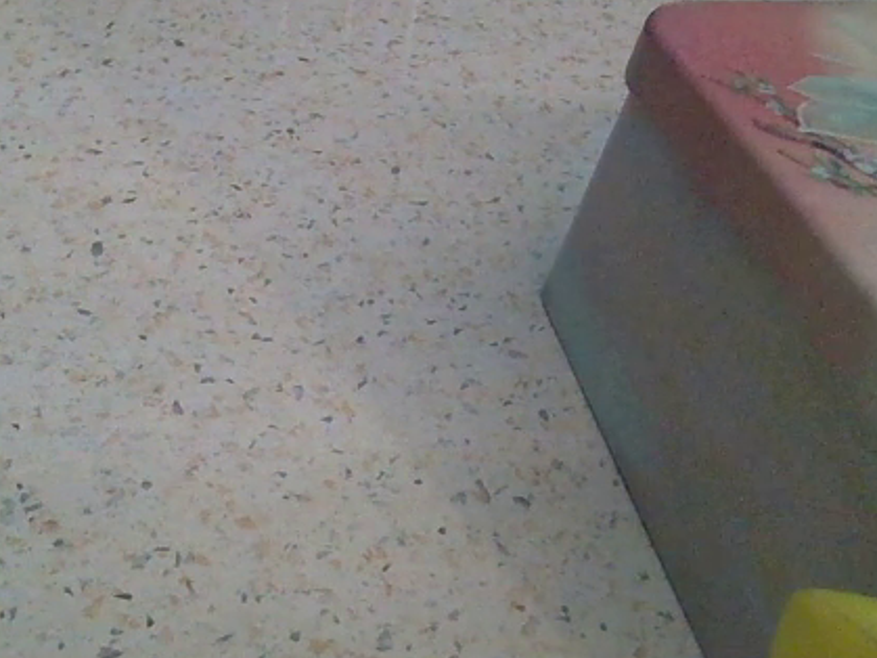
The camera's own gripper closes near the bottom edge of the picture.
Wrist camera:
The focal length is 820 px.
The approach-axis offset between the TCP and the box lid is 0.080 m.
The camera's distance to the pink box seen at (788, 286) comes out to 0.134 m.
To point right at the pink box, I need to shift 0.069 m to the right and 0.019 m up.
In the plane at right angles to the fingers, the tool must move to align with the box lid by 0.086 m to the right and 0.038 m up.
